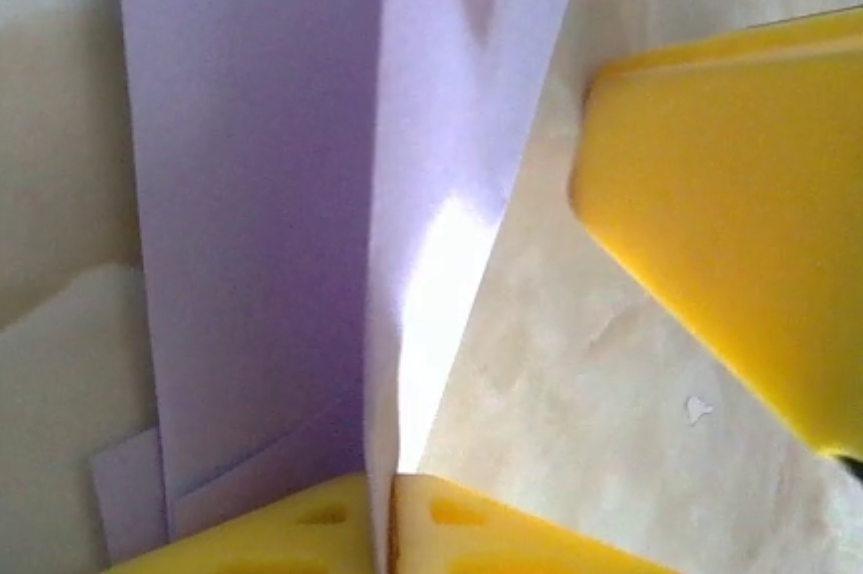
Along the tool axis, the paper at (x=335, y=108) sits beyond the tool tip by 0.020 metres.
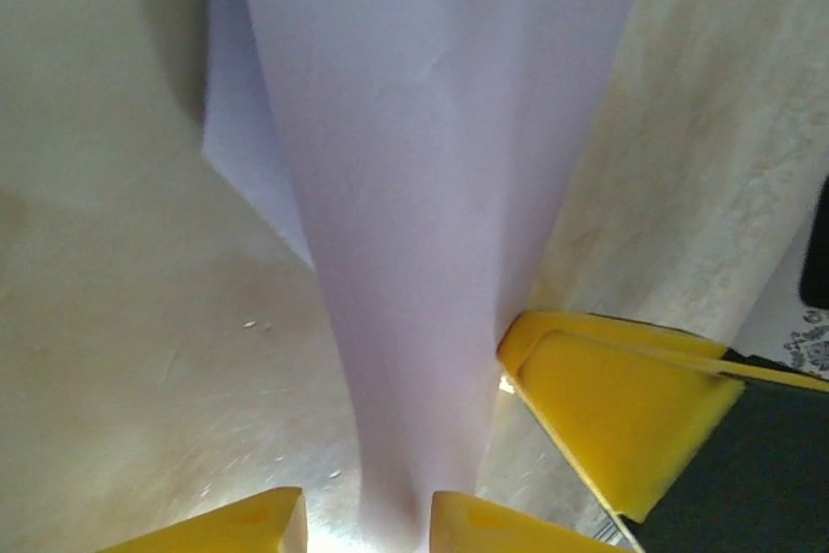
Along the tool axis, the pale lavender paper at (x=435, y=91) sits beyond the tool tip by 0.026 metres.
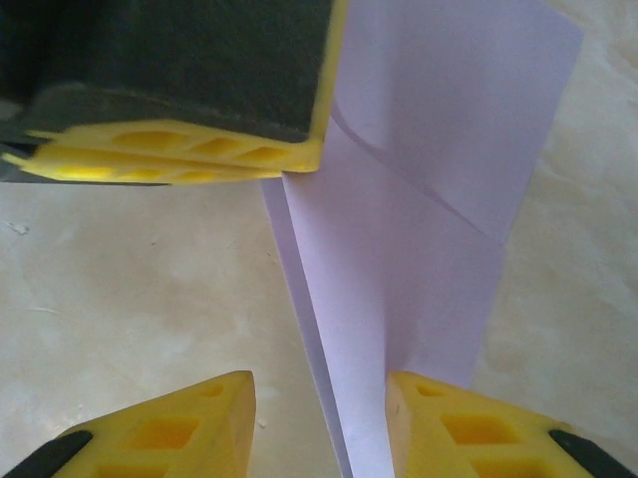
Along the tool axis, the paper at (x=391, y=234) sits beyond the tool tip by 0.052 metres.
